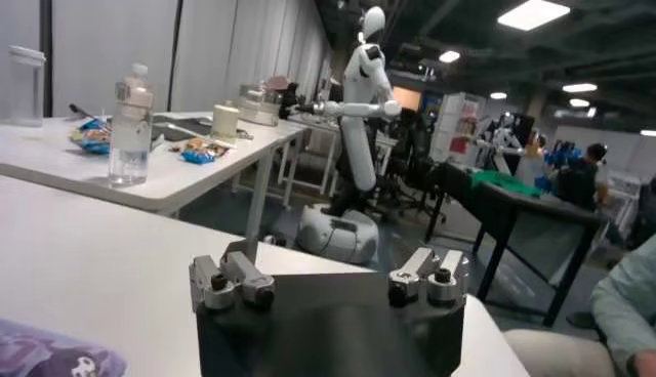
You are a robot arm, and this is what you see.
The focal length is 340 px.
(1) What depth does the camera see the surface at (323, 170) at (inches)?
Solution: Looks like 175.8 in.
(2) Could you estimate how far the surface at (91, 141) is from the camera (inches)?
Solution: I'd say 32.8 in.
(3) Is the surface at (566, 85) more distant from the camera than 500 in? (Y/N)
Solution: N
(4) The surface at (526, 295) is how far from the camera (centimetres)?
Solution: Approximately 250.5 cm.
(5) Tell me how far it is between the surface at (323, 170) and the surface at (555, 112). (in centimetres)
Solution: 496.0 cm or so.
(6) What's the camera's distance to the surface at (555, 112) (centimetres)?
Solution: Close to 643.7 cm.
